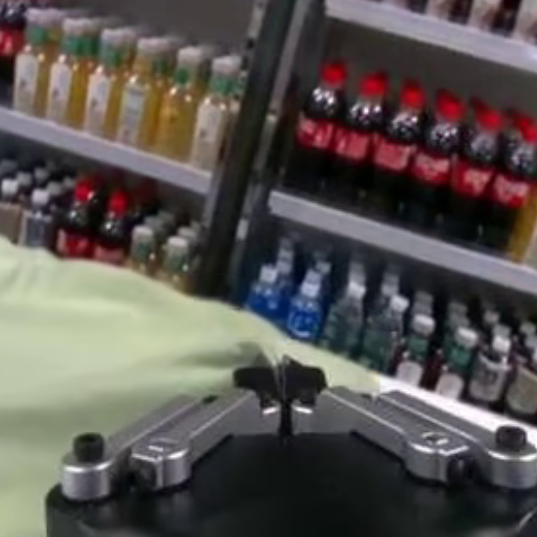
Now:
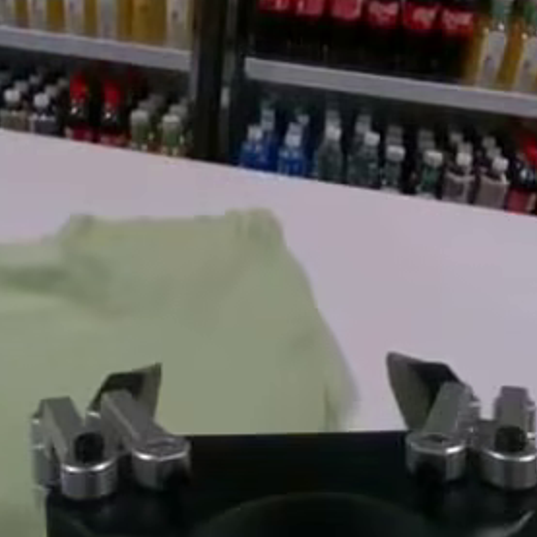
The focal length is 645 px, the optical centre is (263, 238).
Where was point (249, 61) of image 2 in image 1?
[274, 194]
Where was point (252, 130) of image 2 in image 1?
[266, 271]
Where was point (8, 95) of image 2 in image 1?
[6, 186]
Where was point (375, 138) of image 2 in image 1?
[402, 303]
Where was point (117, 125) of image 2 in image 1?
[116, 238]
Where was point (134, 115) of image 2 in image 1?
[138, 230]
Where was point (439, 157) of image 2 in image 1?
[472, 338]
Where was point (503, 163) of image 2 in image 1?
out of view
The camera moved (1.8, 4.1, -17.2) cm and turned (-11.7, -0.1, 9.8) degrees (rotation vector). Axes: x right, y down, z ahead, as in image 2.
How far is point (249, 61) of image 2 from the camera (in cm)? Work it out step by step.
In image 1: (274, 194)
Lens distortion: small
Without the rotation = (274, 194) rotated by (11.7, 0.1, -9.8) degrees = (256, 57)
Shift in x = 256 − 249 = 7 px, too small to triangulate
Estimated depth ≈ 126.3 cm
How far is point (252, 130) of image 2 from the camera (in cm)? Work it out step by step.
In image 1: (266, 271)
Lens distortion: small
Without the rotation = (266, 271) rotated by (11.7, 0.1, -9.8) degrees = (261, 138)
Shift in x = 261 − 252 = 9 px, too small to triangulate
Estimated depth ≈ 136.9 cm
